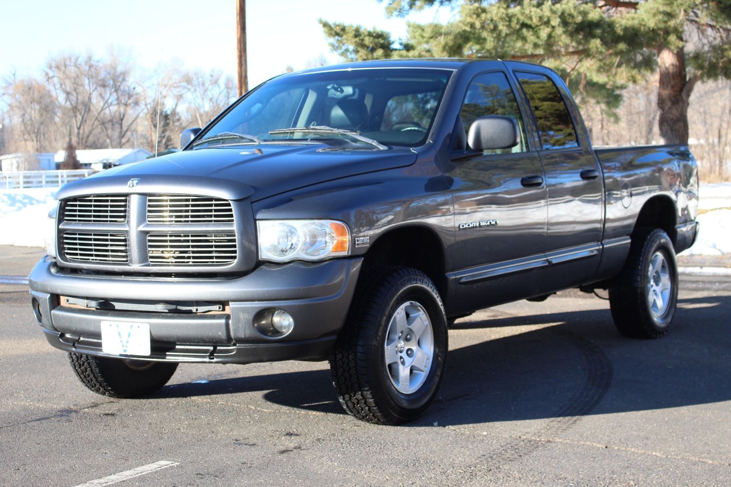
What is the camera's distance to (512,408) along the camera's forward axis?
16.8 ft

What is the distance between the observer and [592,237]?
21.4 feet

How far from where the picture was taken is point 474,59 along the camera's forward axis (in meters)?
6.14

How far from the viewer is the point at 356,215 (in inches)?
174

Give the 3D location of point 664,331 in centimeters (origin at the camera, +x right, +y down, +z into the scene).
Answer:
(244, 72, 732)

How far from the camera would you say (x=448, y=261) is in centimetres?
516

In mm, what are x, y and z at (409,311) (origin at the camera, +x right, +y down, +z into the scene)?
(240, 367, 4840)

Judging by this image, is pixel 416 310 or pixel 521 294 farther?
pixel 521 294

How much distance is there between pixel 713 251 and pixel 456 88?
896cm

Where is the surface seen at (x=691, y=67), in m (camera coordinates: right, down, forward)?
(9.23, -4.98, 25.33)

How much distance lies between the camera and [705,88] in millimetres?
61156

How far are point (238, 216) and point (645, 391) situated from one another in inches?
113

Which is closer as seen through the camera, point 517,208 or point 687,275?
point 517,208

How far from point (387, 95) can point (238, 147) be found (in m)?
1.05

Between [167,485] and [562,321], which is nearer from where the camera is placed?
[167,485]

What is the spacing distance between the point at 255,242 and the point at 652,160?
423 cm

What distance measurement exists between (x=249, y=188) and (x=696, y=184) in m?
5.07

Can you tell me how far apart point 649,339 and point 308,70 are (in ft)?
11.4

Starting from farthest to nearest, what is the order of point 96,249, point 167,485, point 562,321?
point 562,321, point 96,249, point 167,485

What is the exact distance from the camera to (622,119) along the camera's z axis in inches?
2648

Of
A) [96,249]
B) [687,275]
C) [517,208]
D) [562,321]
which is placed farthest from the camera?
[687,275]

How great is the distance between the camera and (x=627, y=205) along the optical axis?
22.8 ft

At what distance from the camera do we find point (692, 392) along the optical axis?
217 inches
